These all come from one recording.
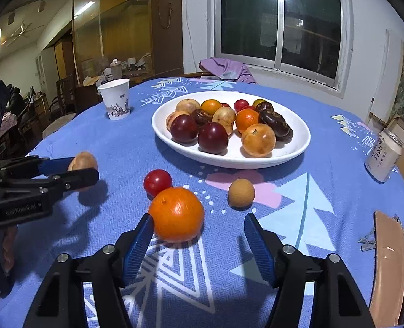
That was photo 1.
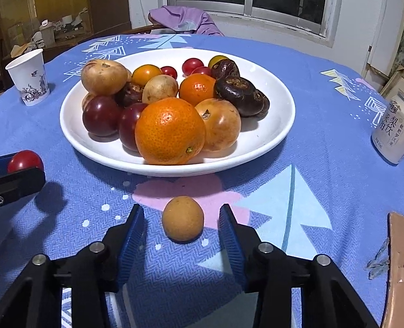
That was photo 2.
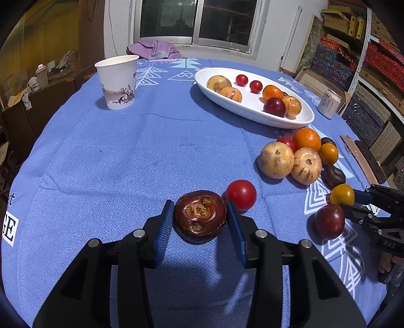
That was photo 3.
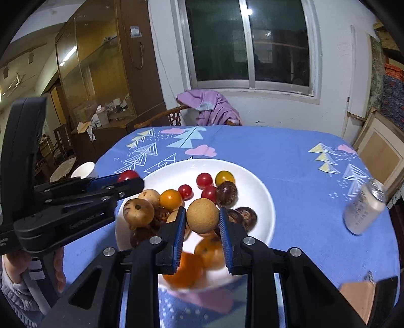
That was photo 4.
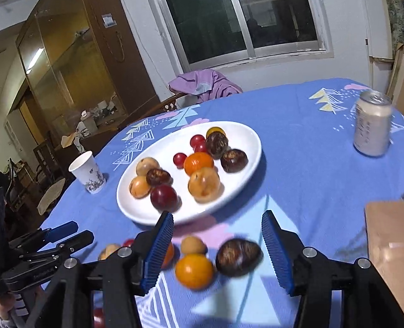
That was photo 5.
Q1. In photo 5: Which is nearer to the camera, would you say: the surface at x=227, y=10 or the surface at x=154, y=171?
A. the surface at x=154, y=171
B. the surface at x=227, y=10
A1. A

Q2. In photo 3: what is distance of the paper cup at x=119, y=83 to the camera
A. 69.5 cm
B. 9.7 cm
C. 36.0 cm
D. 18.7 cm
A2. D

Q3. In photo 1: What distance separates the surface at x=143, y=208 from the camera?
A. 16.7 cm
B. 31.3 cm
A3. A

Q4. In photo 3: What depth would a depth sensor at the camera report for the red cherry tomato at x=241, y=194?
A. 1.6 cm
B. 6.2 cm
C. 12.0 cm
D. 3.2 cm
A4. C

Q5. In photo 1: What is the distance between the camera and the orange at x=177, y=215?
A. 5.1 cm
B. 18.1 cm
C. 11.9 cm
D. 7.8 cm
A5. C

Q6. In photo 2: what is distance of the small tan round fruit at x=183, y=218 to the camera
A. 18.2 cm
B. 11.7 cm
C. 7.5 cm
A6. B

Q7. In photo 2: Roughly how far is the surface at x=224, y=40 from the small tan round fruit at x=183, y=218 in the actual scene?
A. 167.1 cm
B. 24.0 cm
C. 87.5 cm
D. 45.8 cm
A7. D

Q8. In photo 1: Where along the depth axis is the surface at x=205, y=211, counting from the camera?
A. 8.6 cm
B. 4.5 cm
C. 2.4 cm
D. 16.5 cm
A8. D

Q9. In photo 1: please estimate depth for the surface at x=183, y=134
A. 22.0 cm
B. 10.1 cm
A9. A

